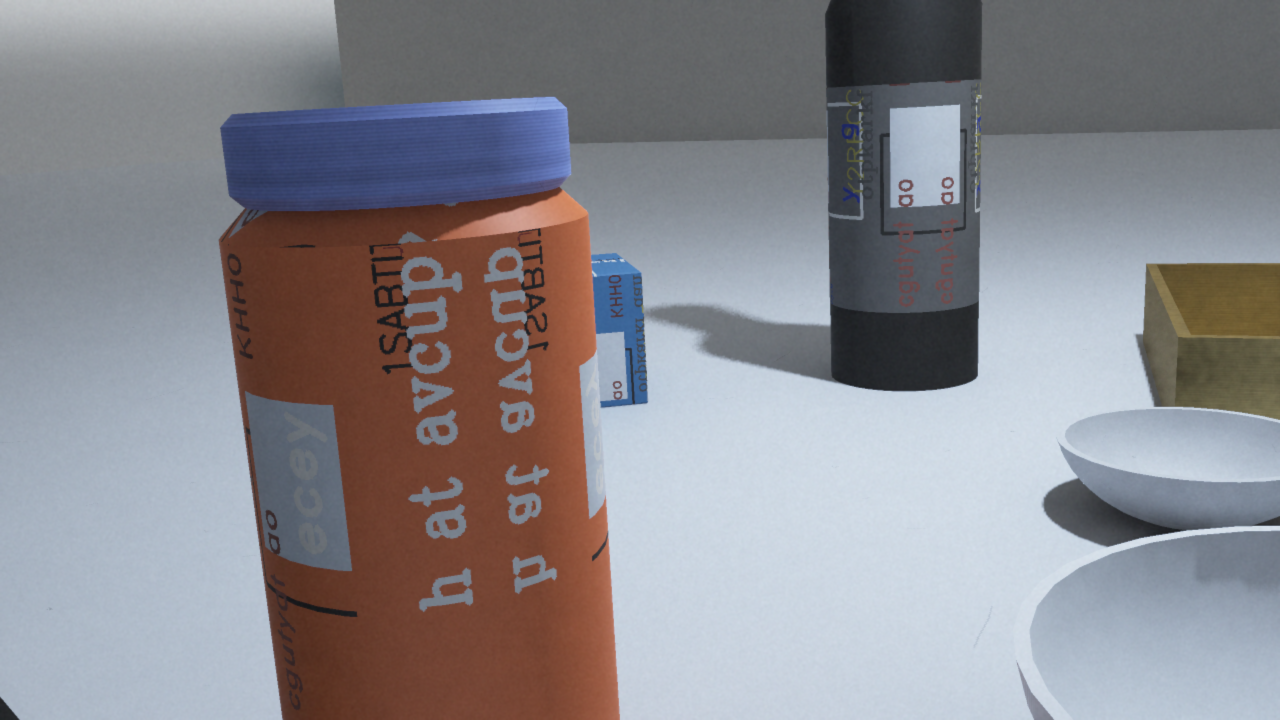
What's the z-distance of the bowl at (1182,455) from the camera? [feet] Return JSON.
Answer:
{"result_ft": 1.4}
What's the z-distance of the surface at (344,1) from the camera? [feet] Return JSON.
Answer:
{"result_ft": 16.9}
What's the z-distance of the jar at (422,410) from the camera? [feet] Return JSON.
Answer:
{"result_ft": 0.6}
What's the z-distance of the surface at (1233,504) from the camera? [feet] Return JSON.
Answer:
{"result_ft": 1.2}
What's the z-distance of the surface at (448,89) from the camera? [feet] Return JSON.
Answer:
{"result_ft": 15.7}
